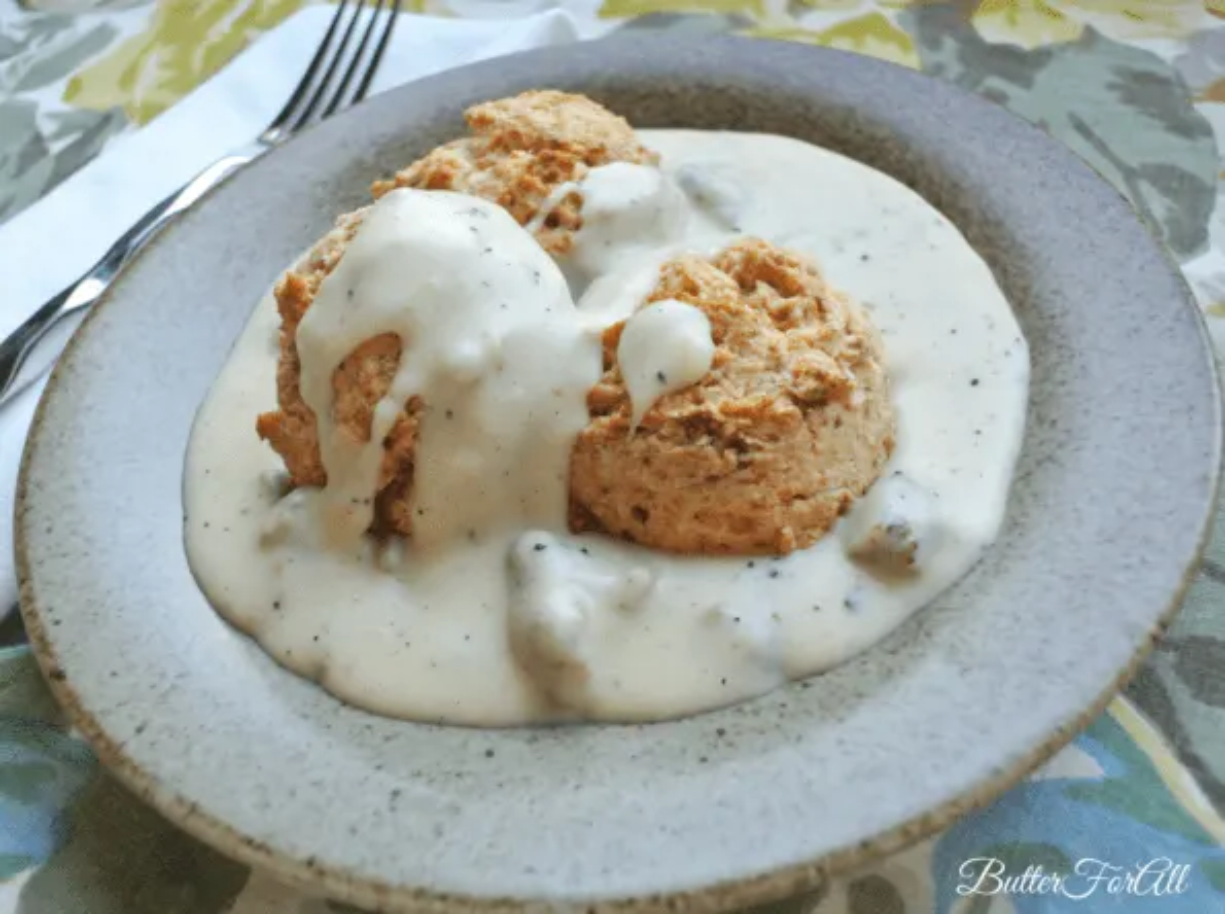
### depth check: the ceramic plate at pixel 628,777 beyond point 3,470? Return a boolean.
false

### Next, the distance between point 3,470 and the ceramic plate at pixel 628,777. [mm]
206 millimeters

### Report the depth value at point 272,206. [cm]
55.5 centimeters

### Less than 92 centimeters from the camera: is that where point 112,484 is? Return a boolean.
true

